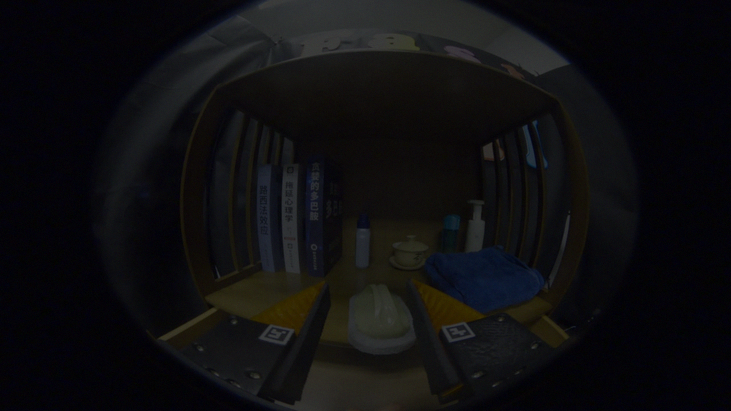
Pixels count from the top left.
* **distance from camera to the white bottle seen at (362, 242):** 15.6 in
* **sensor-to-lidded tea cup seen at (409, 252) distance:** 14.7 in
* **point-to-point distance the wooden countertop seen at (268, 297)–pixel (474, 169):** 23.3 in
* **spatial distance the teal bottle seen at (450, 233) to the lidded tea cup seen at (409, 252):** 4.3 in
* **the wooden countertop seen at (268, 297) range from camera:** 9.1 in
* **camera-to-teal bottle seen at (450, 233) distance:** 15.5 in
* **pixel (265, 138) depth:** 13.6 in
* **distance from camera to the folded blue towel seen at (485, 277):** 8.7 in
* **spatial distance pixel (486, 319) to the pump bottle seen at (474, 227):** 15.0 in
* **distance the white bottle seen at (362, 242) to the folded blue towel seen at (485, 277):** 10.1 in
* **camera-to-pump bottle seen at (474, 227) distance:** 15.5 in
